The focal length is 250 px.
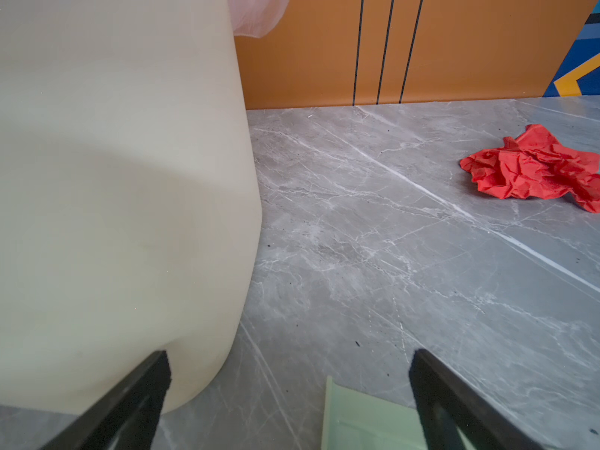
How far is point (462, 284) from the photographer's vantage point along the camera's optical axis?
193mm

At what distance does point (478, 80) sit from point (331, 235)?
0.351 metres

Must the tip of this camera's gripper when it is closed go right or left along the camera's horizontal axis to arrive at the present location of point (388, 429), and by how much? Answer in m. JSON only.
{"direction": "right", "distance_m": 0.053}

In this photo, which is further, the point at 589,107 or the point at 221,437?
the point at 589,107

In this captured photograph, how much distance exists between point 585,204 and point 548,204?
2.3 cm

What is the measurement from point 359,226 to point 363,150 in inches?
4.52

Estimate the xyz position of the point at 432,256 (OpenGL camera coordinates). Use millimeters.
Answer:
(107, -24, -209)

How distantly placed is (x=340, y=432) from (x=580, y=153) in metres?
0.285

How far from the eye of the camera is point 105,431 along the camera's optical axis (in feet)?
0.206

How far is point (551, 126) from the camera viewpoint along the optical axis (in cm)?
31.1

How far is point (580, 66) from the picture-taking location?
0.361m

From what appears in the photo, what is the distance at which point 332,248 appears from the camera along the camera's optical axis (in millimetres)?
220

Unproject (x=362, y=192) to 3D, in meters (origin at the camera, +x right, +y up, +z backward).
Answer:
(0.063, 0.031, -0.261)

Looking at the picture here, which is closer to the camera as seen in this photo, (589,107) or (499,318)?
(499,318)

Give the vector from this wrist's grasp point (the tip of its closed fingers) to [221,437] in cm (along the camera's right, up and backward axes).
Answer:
(-4.0, -6.4, -4.9)

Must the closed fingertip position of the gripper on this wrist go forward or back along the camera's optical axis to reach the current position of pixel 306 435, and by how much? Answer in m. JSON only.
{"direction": "forward", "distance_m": 0.048}

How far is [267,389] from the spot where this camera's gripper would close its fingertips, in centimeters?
7.9

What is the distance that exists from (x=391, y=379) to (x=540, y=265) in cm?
14.6

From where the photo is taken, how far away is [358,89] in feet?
1.318

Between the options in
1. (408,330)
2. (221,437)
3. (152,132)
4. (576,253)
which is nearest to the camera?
(152,132)

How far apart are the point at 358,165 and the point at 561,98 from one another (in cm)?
30.6

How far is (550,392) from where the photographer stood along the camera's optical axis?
0.149 m

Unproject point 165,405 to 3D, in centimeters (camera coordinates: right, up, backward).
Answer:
(-7.6, -9.5, -14.1)

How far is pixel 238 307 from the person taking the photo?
169 mm

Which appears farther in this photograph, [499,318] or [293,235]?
[293,235]

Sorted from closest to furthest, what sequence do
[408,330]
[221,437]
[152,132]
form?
[152,132] → [221,437] → [408,330]

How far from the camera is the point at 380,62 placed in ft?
1.226
